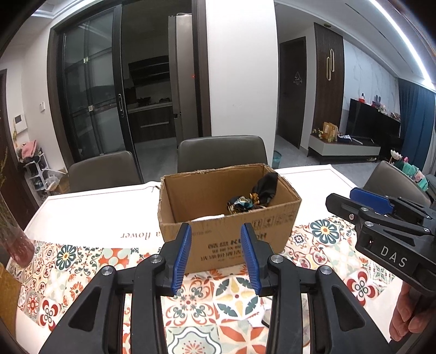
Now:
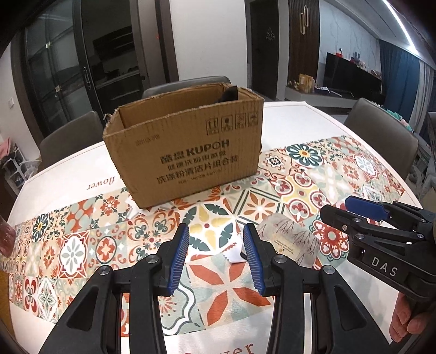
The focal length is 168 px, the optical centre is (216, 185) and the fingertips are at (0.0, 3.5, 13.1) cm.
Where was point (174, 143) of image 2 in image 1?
[223, 236]
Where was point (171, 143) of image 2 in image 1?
[220, 236]
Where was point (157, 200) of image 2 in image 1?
[195, 269]
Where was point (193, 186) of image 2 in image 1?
[229, 263]
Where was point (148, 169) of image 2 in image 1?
[195, 250]
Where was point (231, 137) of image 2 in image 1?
[269, 231]
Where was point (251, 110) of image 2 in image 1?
[290, 211]
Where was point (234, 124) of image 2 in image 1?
[273, 222]
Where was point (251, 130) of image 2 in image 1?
[286, 225]
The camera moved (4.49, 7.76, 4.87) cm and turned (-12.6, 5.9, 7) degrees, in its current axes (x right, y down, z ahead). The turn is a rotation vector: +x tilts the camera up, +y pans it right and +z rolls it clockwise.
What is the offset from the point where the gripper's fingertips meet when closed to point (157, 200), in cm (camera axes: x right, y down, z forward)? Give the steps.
Same point in image 1: (195, 269)
Lens distortion: too large to triangulate
Depth ≈ 27.1 cm
Right of the camera ≈ -10.0 cm
Down from the camera ≈ 2.5 cm
Offset = (right, down, depth) − fingertips = (-10.0, 2.5, 27.1) − (0.0, 3.5, 13.1) = (-10.0, -1.0, 14.0) cm
Between the fingers? no
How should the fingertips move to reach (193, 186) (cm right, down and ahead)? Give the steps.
Same point in image 1: (229, 263)
Lens distortion: too large to triangulate
Depth ≈ 28.2 cm
Right of the camera ≈ -3.7 cm
Down from the camera ≈ 0.3 cm
Offset = (right, down, depth) − fingertips = (-3.7, 0.3, 28.2) − (0.0, 3.5, 13.1) = (-3.7, -3.2, 15.1) cm
Between the fingers? no
